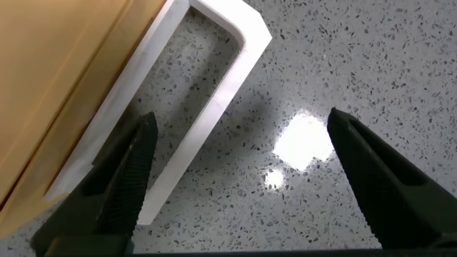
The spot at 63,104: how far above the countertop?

0.076 metres.

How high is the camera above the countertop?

0.175 metres.

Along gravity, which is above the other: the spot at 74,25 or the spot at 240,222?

The spot at 74,25.

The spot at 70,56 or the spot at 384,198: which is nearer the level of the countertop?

The spot at 70,56.

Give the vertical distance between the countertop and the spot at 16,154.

0.076 metres.

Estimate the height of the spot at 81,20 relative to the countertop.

0.075 metres.

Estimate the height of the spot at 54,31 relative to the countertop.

0.075 metres.

